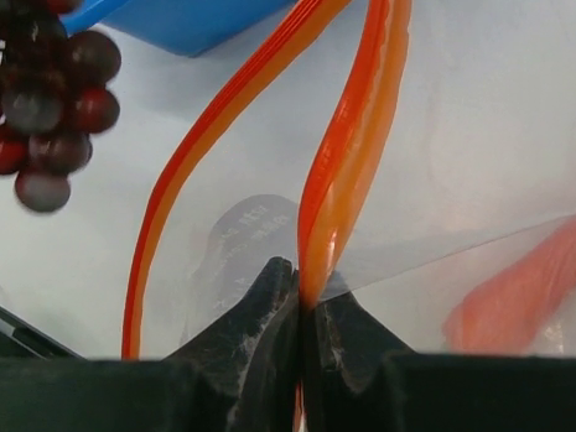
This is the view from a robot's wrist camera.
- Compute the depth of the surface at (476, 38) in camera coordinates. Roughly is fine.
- 36 centimeters
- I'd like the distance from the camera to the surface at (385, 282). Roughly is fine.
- 35 centimeters
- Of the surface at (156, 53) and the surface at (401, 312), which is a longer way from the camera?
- the surface at (156, 53)
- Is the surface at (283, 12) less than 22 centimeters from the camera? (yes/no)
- no
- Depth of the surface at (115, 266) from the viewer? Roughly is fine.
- 46 centimeters
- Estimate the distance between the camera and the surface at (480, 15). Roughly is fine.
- 36 centimeters
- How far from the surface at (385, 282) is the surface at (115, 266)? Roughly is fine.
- 23 centimeters
